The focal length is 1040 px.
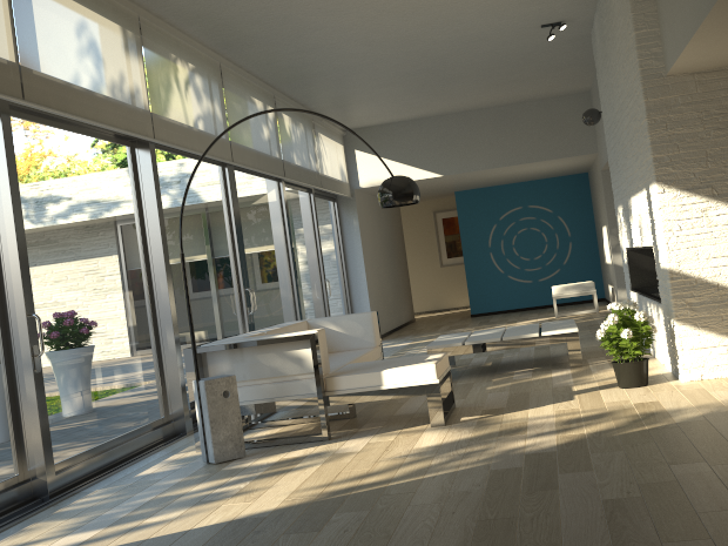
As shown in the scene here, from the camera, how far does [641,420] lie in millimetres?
5443

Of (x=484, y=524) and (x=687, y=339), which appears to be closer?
(x=484, y=524)

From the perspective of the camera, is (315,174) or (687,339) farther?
(315,174)

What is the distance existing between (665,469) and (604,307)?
11982 mm

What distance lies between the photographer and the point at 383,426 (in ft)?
21.2

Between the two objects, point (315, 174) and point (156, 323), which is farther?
point (315, 174)

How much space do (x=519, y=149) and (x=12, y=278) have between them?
997 centimetres

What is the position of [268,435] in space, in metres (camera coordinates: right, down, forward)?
(-0.62, 1.05, 6.78)

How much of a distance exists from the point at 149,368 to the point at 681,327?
353cm

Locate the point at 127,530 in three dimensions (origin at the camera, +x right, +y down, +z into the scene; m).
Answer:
(-1.01, 1.09, 4.44)

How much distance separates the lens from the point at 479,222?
17963 mm

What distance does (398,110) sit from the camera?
539 inches

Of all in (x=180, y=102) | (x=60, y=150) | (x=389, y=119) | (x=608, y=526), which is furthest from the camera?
(x=389, y=119)

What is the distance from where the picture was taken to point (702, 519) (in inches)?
135

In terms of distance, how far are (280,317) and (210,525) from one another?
6.06 meters

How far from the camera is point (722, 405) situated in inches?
220

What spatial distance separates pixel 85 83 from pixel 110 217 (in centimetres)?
94

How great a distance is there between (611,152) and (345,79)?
293 centimetres

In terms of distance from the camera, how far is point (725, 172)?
6.59m

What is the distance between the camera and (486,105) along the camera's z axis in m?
14.2

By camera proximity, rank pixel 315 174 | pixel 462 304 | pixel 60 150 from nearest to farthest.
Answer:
pixel 60 150
pixel 315 174
pixel 462 304

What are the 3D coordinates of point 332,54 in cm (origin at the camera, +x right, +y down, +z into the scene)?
(-29, -206, 977)

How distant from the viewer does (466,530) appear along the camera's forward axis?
3.69m
